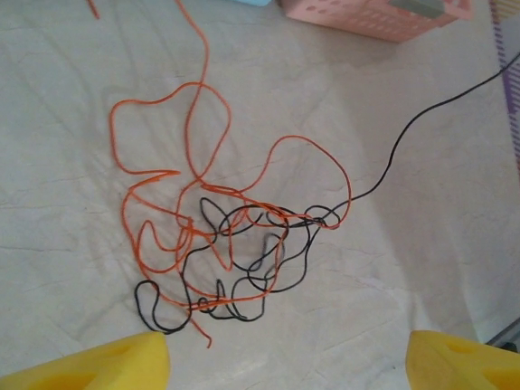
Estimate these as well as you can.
lateral delta fingertips to the pink basket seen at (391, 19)
Use cm.
Looks like 10.7 centimetres right.

In camera terms, does the TCP go up or down to point at the pink basket?
Up in the wrist-cam view.

Project the fingertip-to-pink basket vector onto the approach axis: how long is it (cm)?
Estimated 33.5 centimetres.

